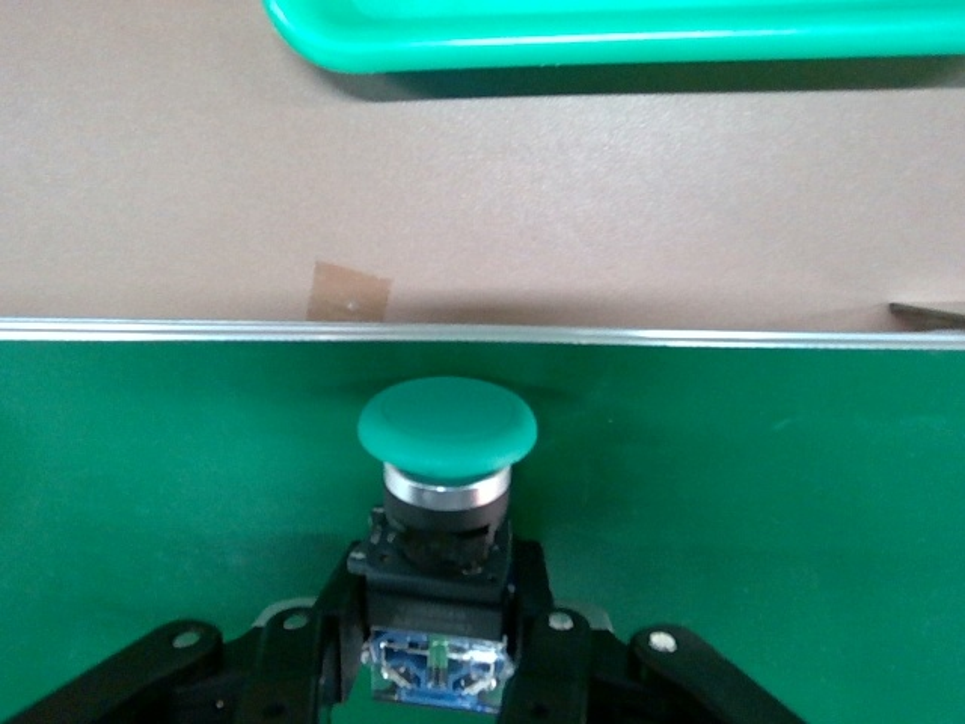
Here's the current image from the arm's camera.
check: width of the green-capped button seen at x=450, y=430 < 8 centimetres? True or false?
True
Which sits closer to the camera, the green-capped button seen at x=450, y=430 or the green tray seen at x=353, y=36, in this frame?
The green-capped button
